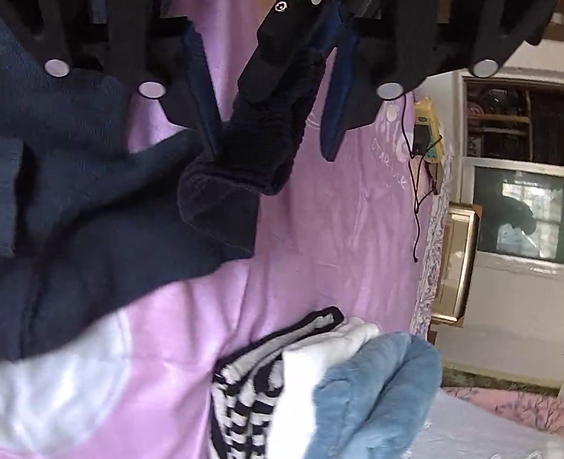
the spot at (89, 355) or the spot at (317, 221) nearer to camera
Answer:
spot at (89, 355)
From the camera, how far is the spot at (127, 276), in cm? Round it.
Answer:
20
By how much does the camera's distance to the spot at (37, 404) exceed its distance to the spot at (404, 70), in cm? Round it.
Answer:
8
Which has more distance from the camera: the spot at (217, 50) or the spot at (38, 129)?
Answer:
spot at (217, 50)
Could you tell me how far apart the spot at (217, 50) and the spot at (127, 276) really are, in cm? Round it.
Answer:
19
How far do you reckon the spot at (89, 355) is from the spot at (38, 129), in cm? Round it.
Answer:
15
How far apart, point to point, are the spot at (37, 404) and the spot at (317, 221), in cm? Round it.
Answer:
33
